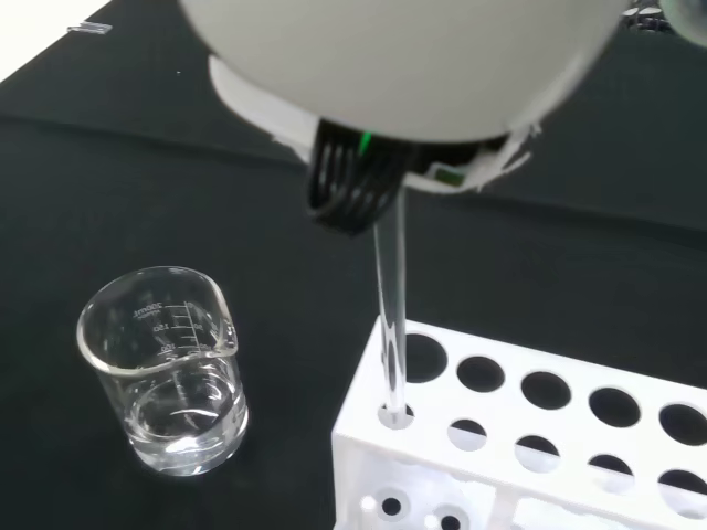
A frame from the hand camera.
* **the rack seen at [519, 447] depth:** 29.4 cm
* **the rack seen at [519, 447] to the surface at [277, 329] straight line:** 19.6 cm
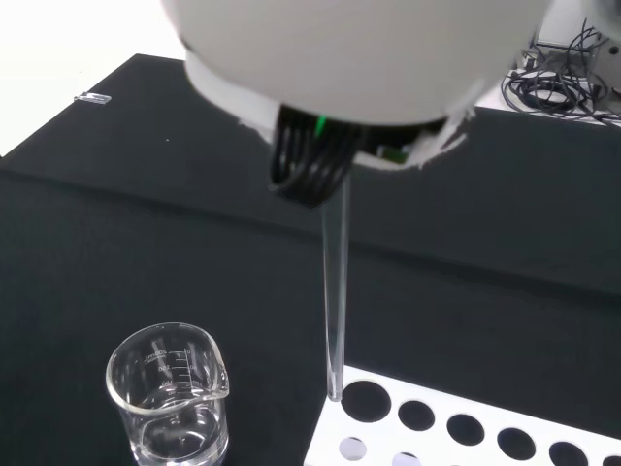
* **the surface at [52, 126] depth:** 77.0 cm
* **the surface at [311, 409] to the surface at [55, 169] straight line:** 43.5 cm
